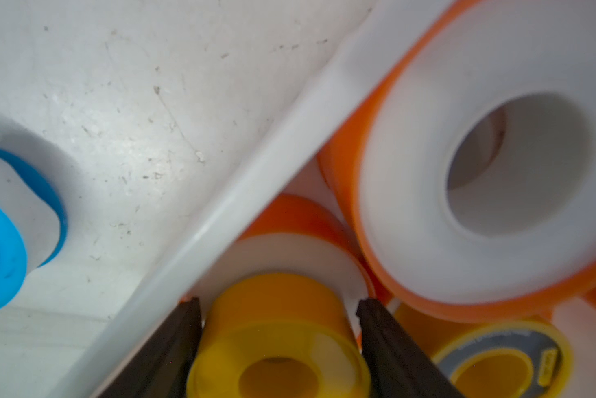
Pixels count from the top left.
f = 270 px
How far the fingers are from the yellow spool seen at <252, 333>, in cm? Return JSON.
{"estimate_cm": 2.2}
